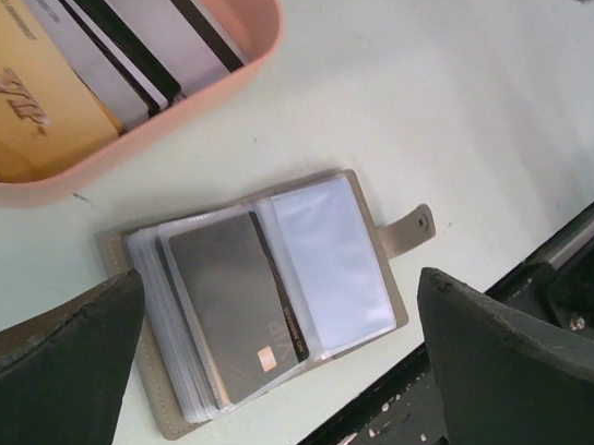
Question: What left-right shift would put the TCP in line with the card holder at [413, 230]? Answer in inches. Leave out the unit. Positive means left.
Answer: -3.2

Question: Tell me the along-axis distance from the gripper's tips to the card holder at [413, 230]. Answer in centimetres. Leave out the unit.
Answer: 10.1

